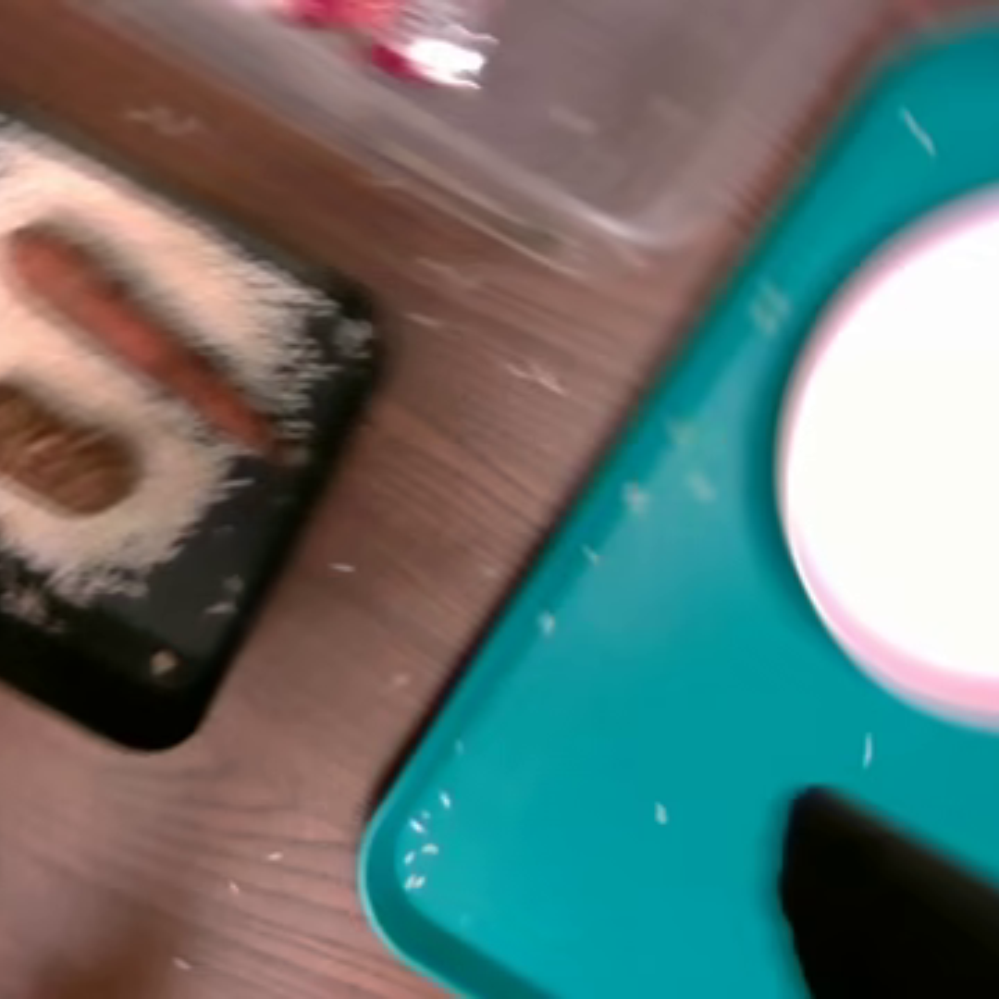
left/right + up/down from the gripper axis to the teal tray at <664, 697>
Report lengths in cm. Right by 11.4cm, down by 15.3cm
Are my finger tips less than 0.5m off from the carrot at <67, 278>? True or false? True
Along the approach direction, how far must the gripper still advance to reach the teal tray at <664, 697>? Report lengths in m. Roughly 0.214m
